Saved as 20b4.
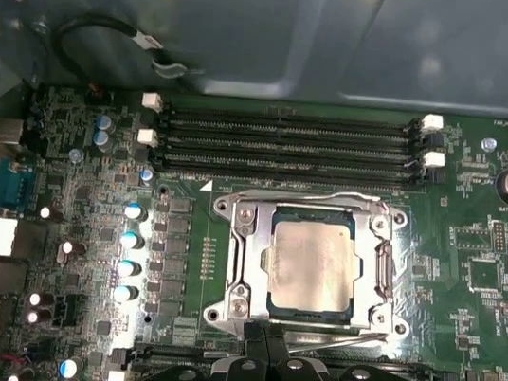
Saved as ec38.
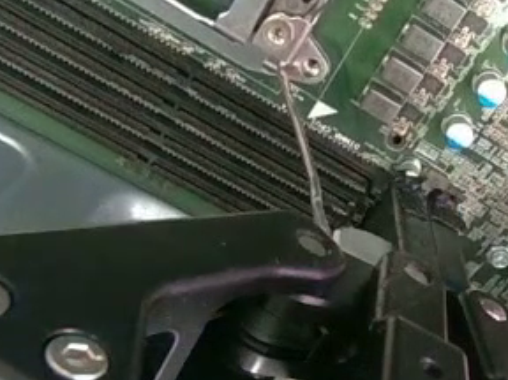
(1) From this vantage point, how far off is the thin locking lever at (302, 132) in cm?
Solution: Approx. 20.6 centimeters.
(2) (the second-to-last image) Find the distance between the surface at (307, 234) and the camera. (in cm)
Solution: Approx. 19.0 centimeters.
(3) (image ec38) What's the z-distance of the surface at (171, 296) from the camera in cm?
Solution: Approx. 8.8 centimeters.
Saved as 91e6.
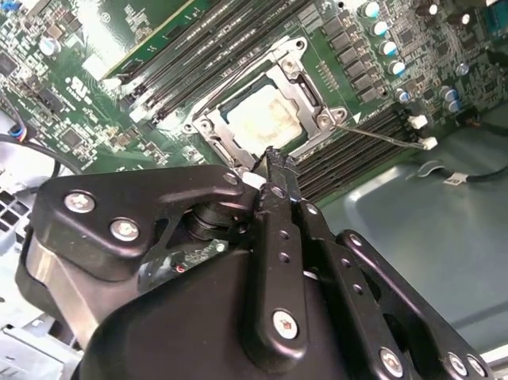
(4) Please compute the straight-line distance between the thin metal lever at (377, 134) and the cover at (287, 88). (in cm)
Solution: Approx. 7.7 centimeters.
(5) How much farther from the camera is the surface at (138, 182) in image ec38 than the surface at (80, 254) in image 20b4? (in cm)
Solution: 3.9 centimeters.
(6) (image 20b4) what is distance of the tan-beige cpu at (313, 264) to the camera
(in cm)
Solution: Approx. 18.7 centimeters.
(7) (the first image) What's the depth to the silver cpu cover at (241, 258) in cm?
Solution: Approx. 18.8 centimeters.
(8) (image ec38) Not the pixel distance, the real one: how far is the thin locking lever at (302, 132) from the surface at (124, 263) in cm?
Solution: Approx. 12.5 centimeters.
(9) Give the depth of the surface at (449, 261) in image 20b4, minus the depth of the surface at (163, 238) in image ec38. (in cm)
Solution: 10.3 centimeters.
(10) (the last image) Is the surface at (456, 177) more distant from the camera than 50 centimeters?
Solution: No.
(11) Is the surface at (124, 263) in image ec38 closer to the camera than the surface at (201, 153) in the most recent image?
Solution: Yes.
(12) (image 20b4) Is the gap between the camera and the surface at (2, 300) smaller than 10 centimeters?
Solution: No.
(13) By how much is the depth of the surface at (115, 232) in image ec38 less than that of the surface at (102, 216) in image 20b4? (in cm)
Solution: 10.2 centimeters.
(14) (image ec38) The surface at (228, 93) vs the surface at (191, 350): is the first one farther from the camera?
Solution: Yes.
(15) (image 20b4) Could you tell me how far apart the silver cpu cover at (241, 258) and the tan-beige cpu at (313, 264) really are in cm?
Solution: Approx. 3.6 centimeters.
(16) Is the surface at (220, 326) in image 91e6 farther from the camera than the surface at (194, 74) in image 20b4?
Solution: No.
